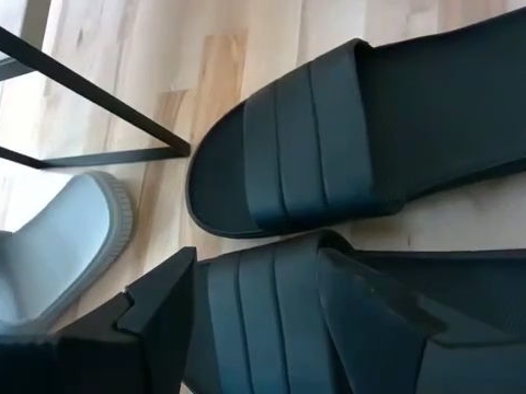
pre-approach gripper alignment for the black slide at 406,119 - Right: 87 millimeters; up: 31 millimeters.
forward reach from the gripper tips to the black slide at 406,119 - 98 millimeters.
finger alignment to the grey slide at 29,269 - Left: 199 millimeters; down: 121 millimeters.
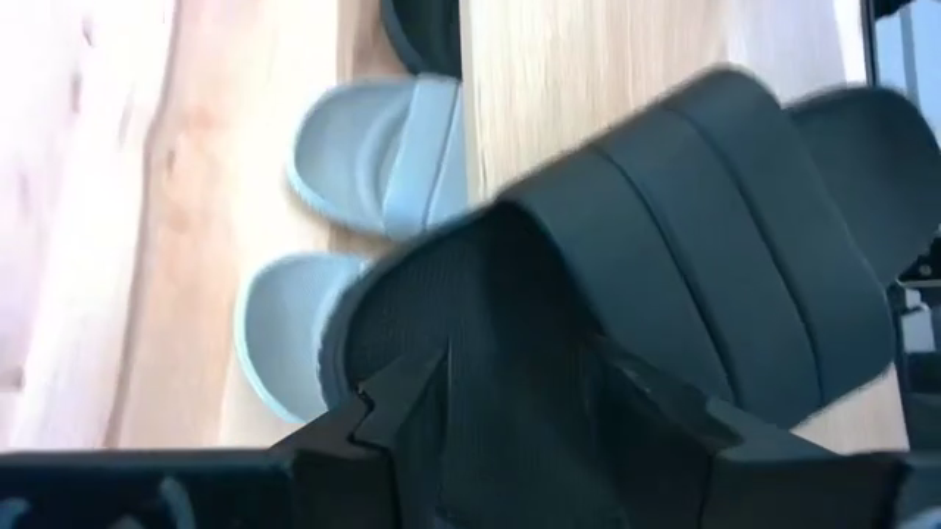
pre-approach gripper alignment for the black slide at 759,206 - Right: 58 millimeters; up: 31 millimeters.
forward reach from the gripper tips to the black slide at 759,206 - 16 millimeters.
